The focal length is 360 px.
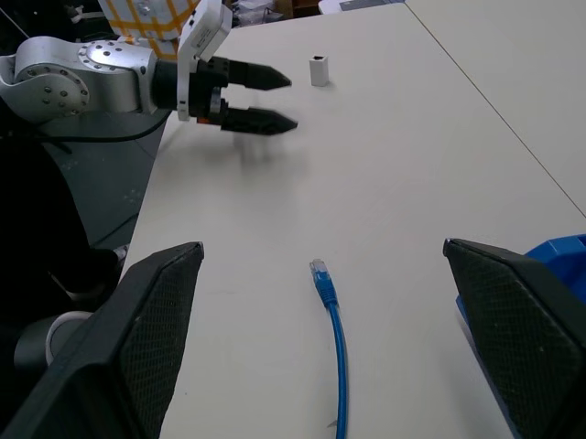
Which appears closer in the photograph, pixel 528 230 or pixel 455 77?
pixel 528 230

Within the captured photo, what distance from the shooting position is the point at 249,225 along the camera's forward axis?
0.335 metres

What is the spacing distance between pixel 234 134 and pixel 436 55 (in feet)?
1.035

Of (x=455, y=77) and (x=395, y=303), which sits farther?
(x=455, y=77)

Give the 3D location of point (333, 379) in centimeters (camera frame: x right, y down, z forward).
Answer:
(2.9, 10.1, 23.3)

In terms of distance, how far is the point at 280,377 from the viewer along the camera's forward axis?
238 mm

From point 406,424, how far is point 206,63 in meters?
0.331

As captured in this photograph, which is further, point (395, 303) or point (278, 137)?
point (278, 137)

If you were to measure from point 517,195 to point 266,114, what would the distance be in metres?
0.248

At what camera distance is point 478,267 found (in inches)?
3.43

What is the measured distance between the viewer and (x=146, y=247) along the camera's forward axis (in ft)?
1.105

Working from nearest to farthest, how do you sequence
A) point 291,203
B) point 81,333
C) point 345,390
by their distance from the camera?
point 81,333 < point 345,390 < point 291,203

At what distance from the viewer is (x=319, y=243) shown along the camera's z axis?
30.7 centimetres

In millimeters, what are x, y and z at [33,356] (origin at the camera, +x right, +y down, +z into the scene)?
(-224, 118, 314)

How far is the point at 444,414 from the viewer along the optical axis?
0.696ft

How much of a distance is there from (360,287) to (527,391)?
0.684 ft

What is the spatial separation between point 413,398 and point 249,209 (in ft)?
0.684

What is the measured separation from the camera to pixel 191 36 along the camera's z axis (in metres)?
0.313

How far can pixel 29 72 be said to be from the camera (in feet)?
1.006

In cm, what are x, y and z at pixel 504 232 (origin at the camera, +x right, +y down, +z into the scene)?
(17.6, 0.9, 29.4)

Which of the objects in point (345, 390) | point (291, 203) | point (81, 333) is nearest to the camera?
point (81, 333)

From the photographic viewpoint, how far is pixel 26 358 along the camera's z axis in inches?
12.26

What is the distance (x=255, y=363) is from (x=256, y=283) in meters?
0.064
